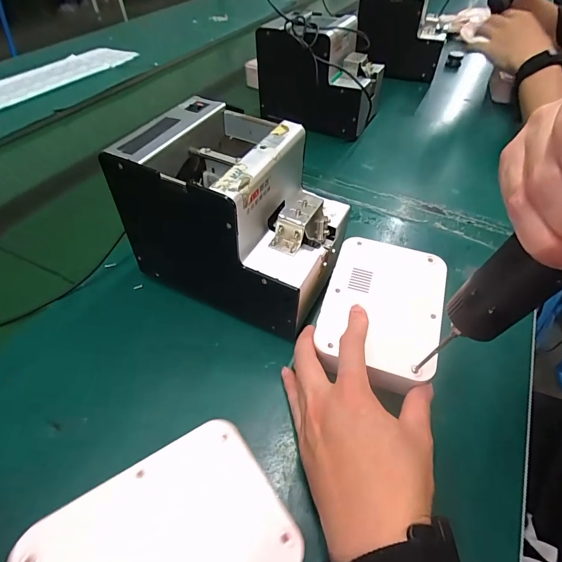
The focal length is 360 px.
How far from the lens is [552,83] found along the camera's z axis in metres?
0.56

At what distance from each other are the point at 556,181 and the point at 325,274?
0.20 metres

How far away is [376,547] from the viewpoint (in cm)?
17.8

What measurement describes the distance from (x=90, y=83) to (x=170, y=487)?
0.93 metres

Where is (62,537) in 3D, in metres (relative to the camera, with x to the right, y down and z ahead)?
(-0.114, 0.134, 0.185)

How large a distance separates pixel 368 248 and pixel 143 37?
4.353ft

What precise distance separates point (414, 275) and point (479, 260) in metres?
0.14

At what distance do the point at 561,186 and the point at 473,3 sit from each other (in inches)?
50.16

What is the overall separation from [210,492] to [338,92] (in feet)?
1.85

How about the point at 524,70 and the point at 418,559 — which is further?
the point at 524,70

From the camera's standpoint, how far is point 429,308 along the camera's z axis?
30.4 cm

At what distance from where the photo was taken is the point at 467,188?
526 mm

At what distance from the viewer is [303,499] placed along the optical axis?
256 millimetres

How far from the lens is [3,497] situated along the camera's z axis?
27.3 cm

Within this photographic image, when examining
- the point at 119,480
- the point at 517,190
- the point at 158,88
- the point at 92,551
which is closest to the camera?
the point at 517,190

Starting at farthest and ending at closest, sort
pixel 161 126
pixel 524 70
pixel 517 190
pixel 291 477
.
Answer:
pixel 524 70, pixel 161 126, pixel 291 477, pixel 517 190

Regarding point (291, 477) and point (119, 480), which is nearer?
point (119, 480)

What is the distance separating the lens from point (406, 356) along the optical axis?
28.1 cm

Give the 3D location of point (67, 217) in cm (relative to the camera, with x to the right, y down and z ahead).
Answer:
(-27.7, -8.3, 46.3)

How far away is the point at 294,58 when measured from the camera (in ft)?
1.76

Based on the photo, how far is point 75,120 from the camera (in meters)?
0.68

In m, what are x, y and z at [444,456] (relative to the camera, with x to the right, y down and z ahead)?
(0.133, 0.143, 0.290)

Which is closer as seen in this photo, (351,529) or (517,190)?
(517,190)
